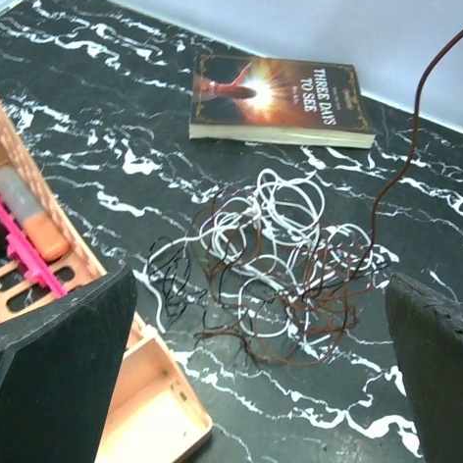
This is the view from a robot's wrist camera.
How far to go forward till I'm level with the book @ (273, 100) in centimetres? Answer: I'd say 36.1 centimetres.
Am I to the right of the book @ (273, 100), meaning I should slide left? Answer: No
